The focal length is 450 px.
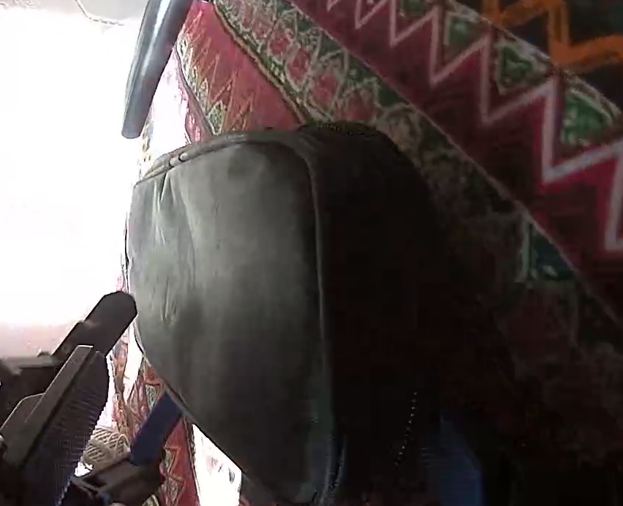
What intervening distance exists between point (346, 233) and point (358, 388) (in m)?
0.030

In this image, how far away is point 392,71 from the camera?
111 millimetres

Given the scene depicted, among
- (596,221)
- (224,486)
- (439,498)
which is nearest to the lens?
(596,221)

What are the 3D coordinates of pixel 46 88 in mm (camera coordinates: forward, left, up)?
(379, 266, 168)

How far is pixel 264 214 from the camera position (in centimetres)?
9.8

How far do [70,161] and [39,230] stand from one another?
12.3cm

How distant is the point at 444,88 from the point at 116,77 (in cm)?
40.9

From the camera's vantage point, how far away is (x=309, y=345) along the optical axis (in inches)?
3.43

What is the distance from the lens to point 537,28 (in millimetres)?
74

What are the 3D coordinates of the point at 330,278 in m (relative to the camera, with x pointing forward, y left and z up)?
(0.083, -0.003, -0.005)

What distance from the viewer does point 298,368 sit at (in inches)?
3.59

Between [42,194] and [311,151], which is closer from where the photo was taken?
[311,151]

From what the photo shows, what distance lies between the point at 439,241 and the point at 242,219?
0.150ft

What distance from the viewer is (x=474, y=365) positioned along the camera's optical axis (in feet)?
0.289

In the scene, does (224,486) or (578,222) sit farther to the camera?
(224,486)

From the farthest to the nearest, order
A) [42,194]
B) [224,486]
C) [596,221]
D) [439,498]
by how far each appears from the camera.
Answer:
[42,194]
[224,486]
[439,498]
[596,221]

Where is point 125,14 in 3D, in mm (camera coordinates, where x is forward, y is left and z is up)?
(359, 171, 228)

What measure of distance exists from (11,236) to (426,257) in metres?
0.583

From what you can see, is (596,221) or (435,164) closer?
(596,221)

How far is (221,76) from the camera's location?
0.207 metres

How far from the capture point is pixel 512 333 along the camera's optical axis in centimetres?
8.1

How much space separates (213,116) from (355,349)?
167 millimetres

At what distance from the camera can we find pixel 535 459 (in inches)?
2.88
